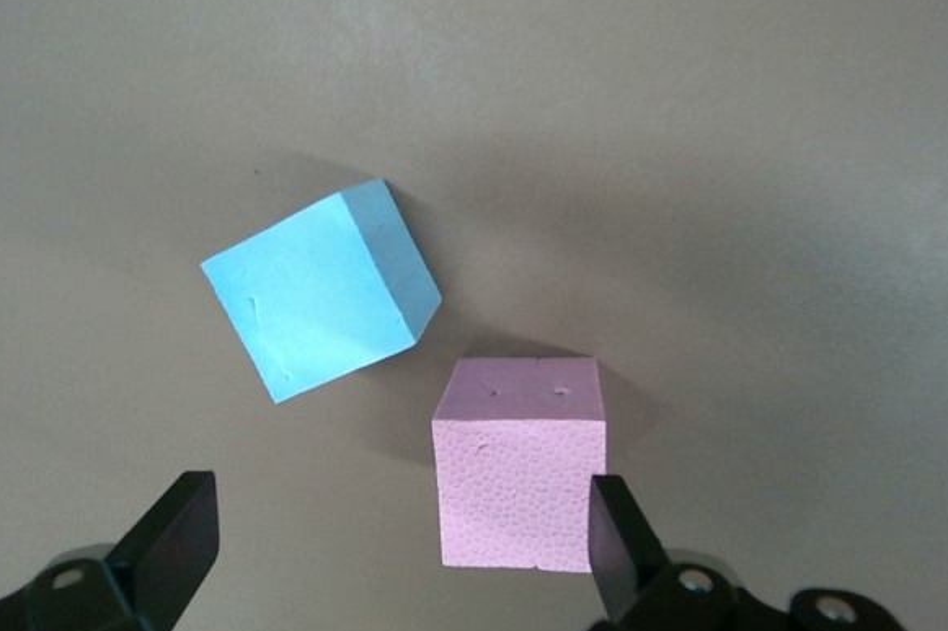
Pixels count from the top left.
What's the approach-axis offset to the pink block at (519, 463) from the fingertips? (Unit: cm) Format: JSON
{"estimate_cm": 5.8}
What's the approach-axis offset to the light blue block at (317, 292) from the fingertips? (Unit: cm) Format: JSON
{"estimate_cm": 6.2}
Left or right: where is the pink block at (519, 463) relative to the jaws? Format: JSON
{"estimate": "right"}
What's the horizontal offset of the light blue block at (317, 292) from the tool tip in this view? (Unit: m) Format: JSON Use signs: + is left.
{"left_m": 0.034}
